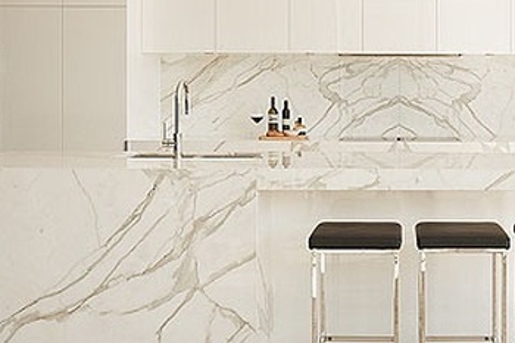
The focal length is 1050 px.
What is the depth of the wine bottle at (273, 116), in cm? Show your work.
Edges: (273, 96), (272, 135)
True size ≈ 25.6 cm
Size in pixels = √((273 − 272)² + (135 − 96)²) = 39 px
Depth = focal length × true size / size in pixels = 1050 × 25.6 / 39 = 689.2 cm
